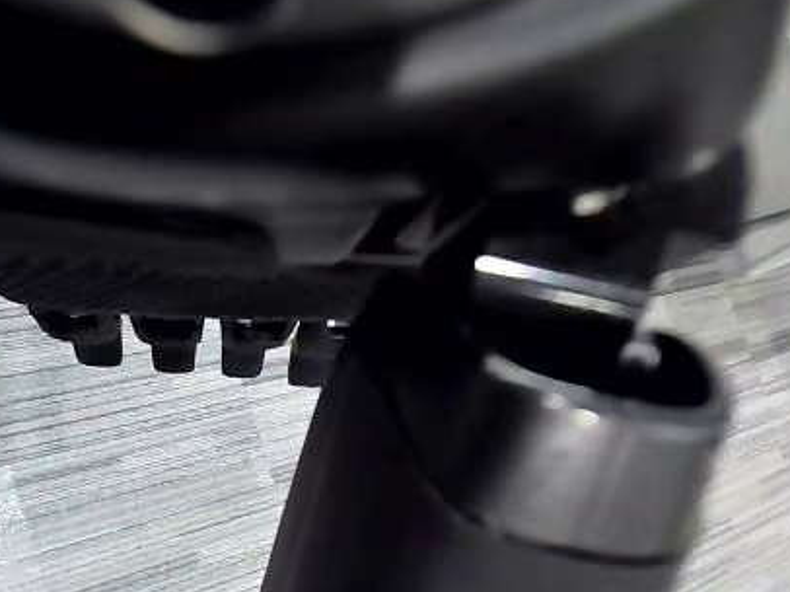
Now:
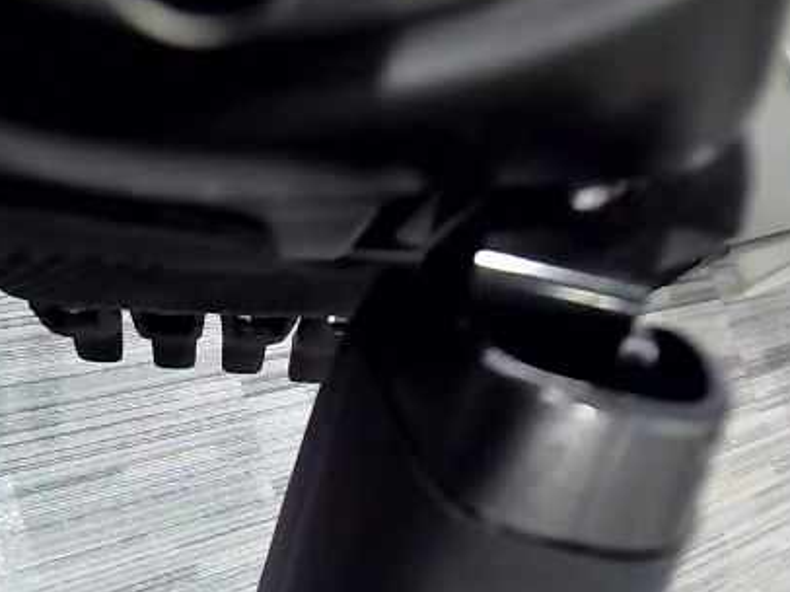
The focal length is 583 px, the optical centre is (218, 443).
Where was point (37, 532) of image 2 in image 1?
[37, 522]
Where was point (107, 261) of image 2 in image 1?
on the gripper
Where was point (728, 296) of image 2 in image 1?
[732, 279]
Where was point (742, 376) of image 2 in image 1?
[747, 360]
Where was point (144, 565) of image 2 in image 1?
[145, 554]
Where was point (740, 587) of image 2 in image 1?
[747, 573]
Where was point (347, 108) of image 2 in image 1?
on the gripper
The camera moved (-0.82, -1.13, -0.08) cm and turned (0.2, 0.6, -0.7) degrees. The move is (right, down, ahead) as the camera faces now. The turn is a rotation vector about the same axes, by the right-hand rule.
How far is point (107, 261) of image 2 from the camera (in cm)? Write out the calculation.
In image 1: it moves with the camera, so can't triangulate
Estimated depth ≈ 6.6 cm
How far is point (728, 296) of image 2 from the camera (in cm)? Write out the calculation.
In image 1: (732, 279)
Lens distortion: small
Without the rotation = (732, 279) rotated by (-0.2, -0.6, 0.7) degrees = (723, 289)
Disparity in y = 289 − 296 = -7 px, too small to triangulate
Estimated depth ≈ 106.0 cm
